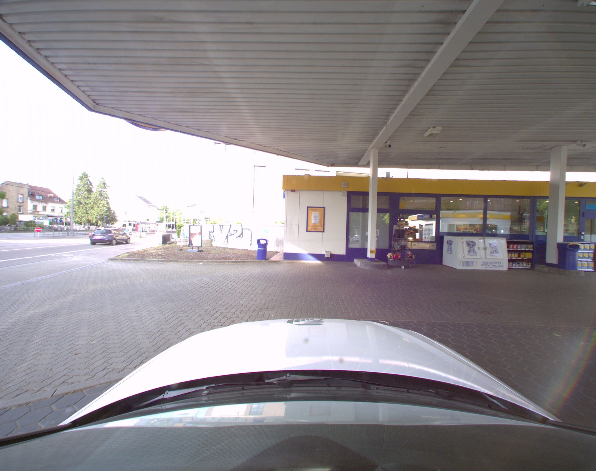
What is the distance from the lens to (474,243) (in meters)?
8.26

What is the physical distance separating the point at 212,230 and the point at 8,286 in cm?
1261

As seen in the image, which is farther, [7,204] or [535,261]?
[7,204]

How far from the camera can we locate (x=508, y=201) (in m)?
10.4

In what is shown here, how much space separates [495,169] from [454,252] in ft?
17.9

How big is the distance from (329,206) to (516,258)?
7860 millimetres

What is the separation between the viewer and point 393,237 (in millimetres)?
8288

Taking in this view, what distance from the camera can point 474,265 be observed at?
8254 millimetres

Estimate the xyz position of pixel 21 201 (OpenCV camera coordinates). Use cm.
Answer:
(-7613, -883, 6057)

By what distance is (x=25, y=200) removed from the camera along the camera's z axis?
201 feet

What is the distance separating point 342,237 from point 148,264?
8.57 metres

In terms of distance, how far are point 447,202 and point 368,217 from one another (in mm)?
5267

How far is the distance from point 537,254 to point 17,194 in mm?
99889

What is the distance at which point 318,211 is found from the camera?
935 cm

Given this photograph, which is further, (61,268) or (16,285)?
(61,268)

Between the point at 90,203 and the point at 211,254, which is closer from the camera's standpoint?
the point at 211,254

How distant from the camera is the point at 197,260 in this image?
989 centimetres

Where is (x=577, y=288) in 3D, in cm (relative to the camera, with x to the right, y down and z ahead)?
(758, 146, 613)

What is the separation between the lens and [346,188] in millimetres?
9180

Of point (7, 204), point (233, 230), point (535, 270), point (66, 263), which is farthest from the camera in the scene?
point (7, 204)

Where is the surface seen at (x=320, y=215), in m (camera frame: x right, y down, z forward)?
(0.78, -0.76, 9.32)

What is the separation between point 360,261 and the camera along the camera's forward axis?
831 cm

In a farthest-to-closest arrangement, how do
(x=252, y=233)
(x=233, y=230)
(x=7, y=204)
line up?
(x=7, y=204) → (x=233, y=230) → (x=252, y=233)
